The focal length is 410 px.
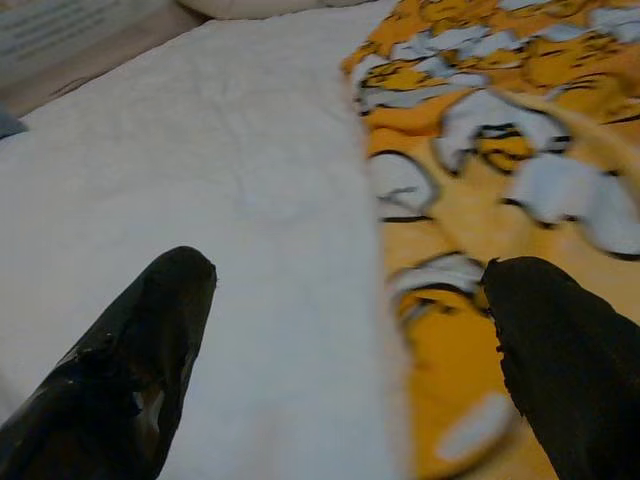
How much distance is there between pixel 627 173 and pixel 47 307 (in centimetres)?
52.0

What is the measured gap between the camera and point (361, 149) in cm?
48.4

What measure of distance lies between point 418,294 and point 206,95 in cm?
67.3

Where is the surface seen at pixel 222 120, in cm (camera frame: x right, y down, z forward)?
(-16.2, -19.4, 67.0)

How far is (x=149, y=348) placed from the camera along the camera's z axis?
68mm

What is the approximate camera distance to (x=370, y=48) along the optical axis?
0.71 metres

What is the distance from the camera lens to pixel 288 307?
32.5 centimetres

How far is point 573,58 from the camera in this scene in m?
0.53

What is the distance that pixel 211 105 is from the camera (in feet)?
2.42

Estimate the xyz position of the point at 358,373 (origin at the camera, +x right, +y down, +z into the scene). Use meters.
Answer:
(0.026, 0.090, 0.267)

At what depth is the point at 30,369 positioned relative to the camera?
1.165ft

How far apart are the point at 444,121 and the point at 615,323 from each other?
36.3 cm

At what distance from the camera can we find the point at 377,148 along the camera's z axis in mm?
441

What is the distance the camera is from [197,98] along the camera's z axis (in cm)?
78.6

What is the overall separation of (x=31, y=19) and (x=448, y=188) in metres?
1.10

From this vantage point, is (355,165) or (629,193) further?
(355,165)

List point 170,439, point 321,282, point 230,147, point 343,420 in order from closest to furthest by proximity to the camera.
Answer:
1. point 170,439
2. point 343,420
3. point 321,282
4. point 230,147

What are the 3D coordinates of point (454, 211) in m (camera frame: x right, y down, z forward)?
(0.101, -0.019, 0.303)

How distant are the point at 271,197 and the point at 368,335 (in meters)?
0.22

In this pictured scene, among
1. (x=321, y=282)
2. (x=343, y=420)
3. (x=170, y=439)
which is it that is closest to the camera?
(x=170, y=439)

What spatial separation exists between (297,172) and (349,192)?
3.41 inches

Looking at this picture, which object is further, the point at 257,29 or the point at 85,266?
the point at 257,29

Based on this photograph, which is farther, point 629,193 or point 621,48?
point 621,48
